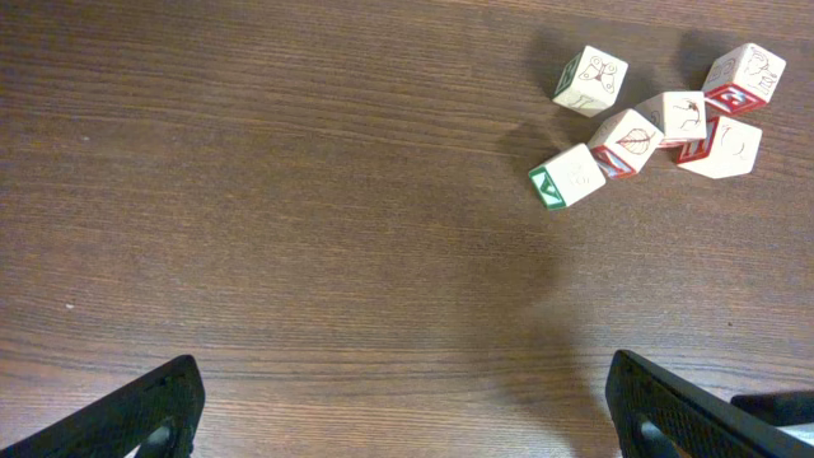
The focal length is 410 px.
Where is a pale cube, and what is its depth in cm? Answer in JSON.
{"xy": [719, 157], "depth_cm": 26.4}
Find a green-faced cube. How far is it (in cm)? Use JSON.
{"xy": [566, 177], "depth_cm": 25.6}
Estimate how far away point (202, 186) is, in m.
0.268
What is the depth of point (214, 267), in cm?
26.7
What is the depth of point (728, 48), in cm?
30.2
